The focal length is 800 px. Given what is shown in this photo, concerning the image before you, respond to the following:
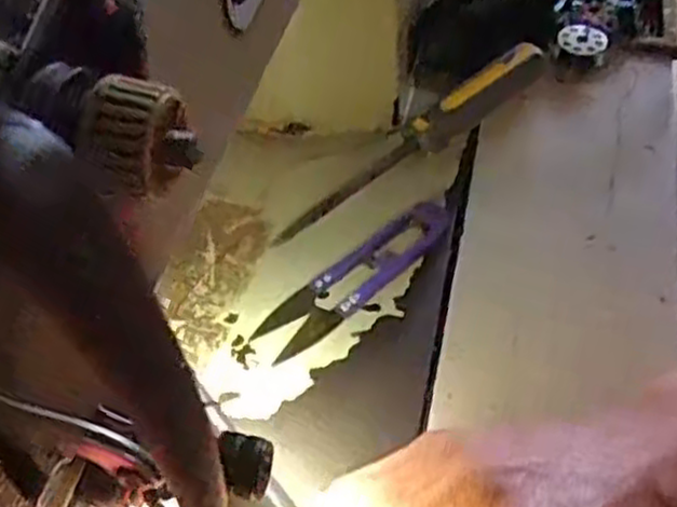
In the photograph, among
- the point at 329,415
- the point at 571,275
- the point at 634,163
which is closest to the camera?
the point at 329,415

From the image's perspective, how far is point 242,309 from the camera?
33.5 centimetres

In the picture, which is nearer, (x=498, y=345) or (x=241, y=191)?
(x=498, y=345)

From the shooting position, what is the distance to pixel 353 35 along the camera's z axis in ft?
1.303

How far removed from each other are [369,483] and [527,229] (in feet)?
0.527

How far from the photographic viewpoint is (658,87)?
0.409m

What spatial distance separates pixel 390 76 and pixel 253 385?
0.597 ft

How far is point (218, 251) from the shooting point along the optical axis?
0.357 metres

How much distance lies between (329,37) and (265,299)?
146 millimetres

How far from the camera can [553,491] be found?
21.8cm

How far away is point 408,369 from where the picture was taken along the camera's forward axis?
31.6cm

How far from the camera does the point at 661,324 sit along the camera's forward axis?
1.068 ft

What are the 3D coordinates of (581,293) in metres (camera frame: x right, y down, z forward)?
(0.101, 0.017, 0.337)

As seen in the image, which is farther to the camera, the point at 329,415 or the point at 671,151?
the point at 671,151

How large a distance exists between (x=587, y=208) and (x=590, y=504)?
17.9 cm

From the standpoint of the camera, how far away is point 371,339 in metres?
0.324

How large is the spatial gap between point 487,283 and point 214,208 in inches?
5.10

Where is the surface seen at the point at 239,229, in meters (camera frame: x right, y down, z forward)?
(-0.045, -0.011, 0.363)

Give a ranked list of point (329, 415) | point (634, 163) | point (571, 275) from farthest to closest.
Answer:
point (634, 163), point (571, 275), point (329, 415)

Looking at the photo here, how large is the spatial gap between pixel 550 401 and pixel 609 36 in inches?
8.79

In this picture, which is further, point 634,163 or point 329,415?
point 634,163

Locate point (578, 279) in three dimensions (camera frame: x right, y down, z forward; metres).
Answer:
(0.101, 0.011, 0.342)

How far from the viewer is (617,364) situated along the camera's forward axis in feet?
1.019
